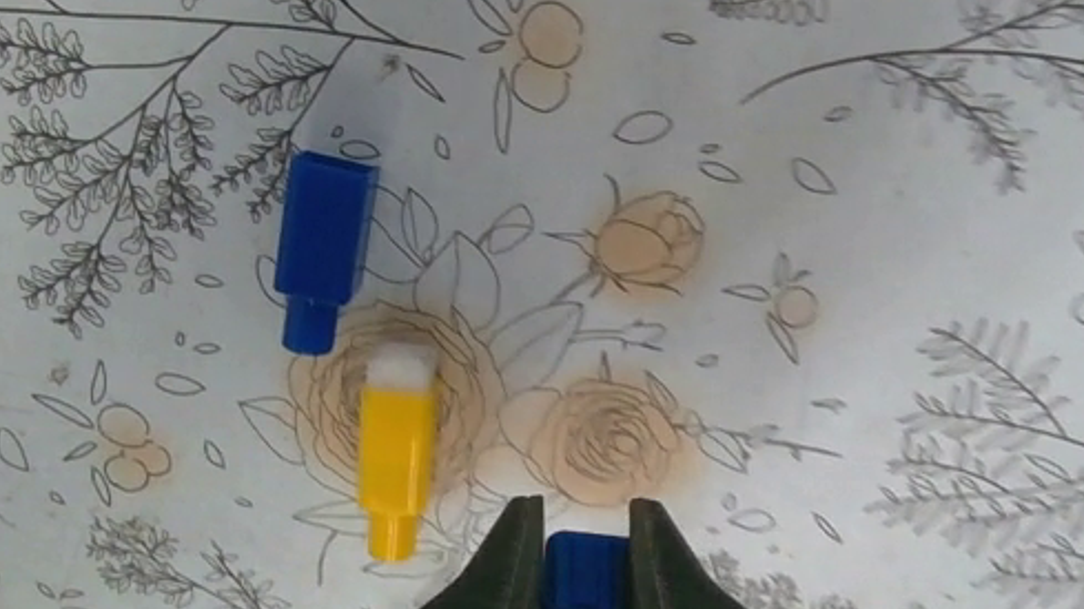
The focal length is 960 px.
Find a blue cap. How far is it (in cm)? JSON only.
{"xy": [586, 559], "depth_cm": 13.4}
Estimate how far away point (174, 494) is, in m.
0.184
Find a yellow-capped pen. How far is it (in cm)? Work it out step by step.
Location: (397, 390)
Opposite edges: (360, 451), (433, 454)
Size in the image = √((433 - 360)² + (454 - 451)²) = 73 px
Physical size ≈ 1.3 cm
Depth = focal length × physical size / size in the image = 960 × 1.3 / 73 = 17.1 cm
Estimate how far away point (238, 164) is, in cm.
16.3
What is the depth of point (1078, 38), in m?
0.159
